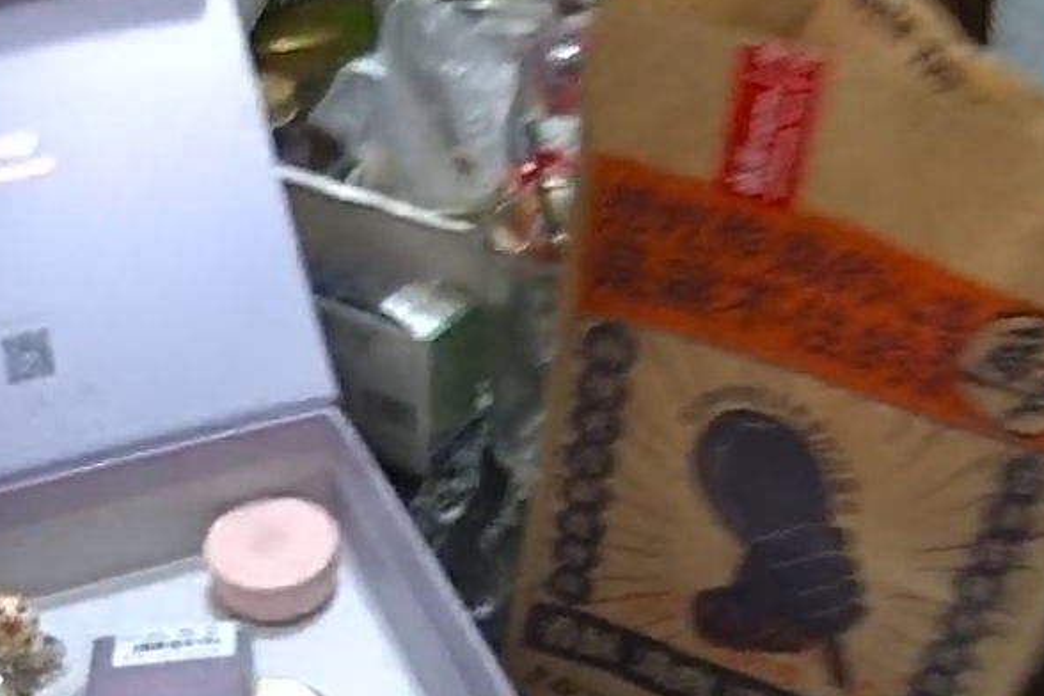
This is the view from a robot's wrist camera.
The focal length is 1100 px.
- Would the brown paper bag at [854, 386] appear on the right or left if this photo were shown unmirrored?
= right
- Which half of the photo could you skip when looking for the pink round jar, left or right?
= right
